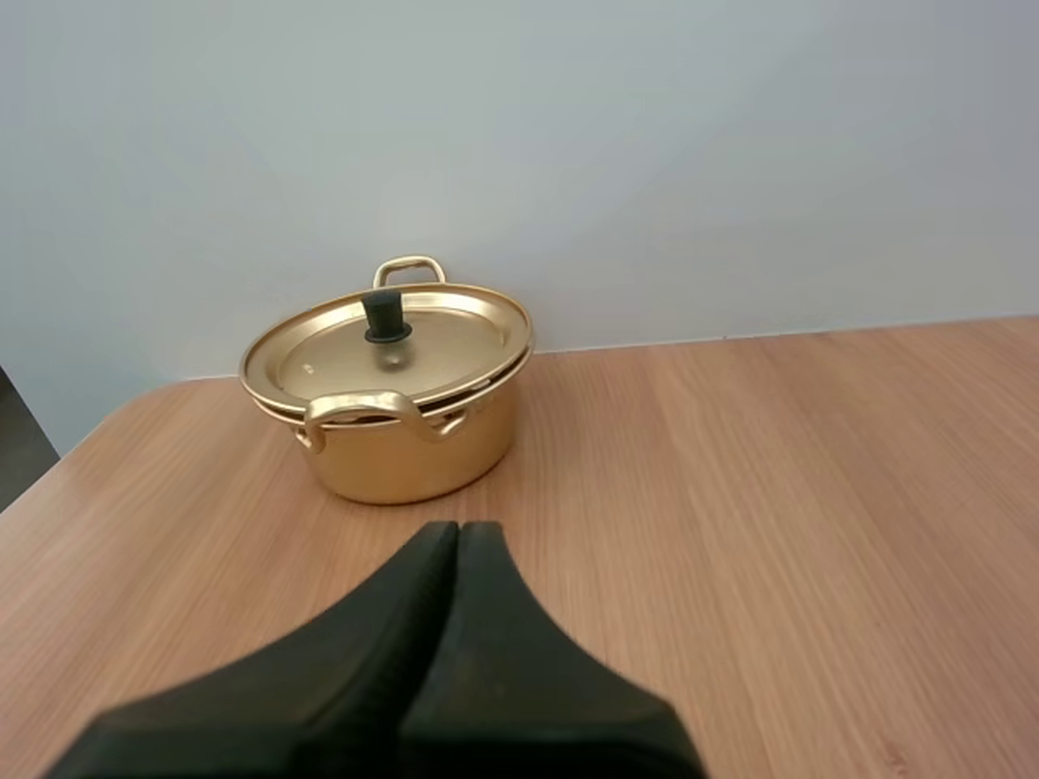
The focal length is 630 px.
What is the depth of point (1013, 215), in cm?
44.9
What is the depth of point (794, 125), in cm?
41.7
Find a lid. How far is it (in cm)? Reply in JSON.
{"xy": [424, 341], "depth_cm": 37.1}
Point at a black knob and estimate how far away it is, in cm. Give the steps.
Pixel: (383, 309)
Edge pixels: (384, 289), (389, 340)
Apparent size = √((389 − 384)² + (340 − 289)²) = 51 px
True size ≈ 3.1 cm
Depth = focal length × true size ÷ apparent size = 630 × 3.1 ÷ 51 = 38.3 cm
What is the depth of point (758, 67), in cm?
39.9
